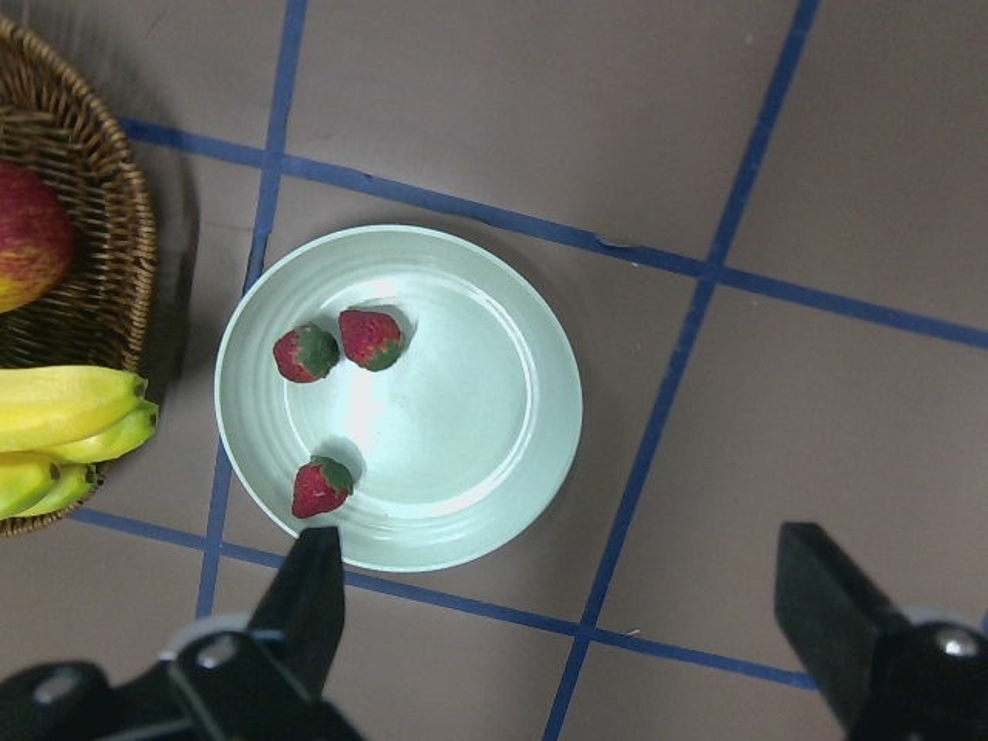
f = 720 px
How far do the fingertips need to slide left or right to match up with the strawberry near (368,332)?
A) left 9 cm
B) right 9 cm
A
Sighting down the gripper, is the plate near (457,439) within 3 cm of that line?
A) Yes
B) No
B
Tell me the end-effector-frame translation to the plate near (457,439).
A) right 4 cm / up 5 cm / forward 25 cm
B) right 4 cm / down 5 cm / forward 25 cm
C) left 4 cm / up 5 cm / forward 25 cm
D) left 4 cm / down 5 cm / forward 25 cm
D
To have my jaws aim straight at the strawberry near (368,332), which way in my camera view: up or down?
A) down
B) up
B
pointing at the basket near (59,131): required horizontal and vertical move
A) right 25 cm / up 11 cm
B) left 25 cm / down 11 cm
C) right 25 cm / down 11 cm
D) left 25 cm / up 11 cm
D
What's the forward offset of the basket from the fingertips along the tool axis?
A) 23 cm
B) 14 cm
A
